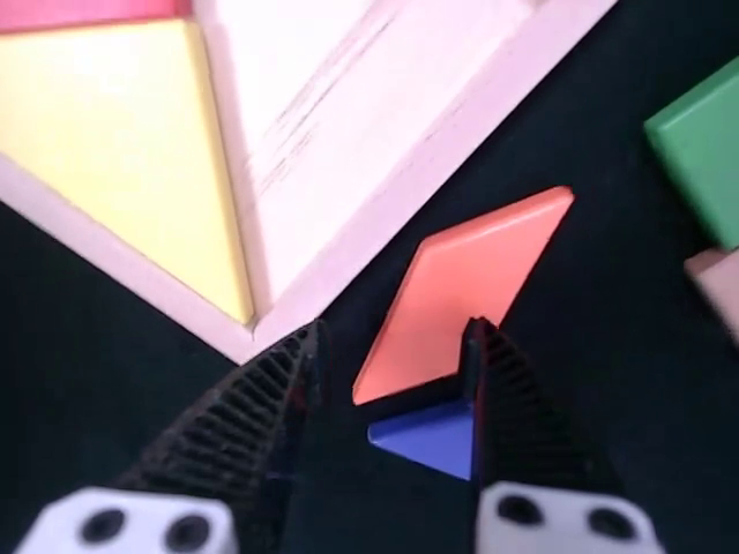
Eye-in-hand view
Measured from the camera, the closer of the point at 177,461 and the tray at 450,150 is the point at 177,461.
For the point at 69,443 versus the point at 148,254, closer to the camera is the point at 148,254.
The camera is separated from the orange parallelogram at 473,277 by 127 mm.
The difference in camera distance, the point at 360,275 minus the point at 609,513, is 59 mm.
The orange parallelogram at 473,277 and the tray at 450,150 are 31 mm apart.
